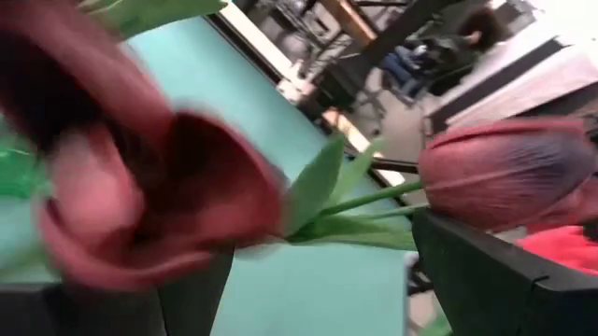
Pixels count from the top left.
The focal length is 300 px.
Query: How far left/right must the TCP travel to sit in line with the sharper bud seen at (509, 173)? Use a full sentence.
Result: The lateral offset of the sharper bud seen at (509, 173) from the gripper fingertips is 0.053 m to the right.
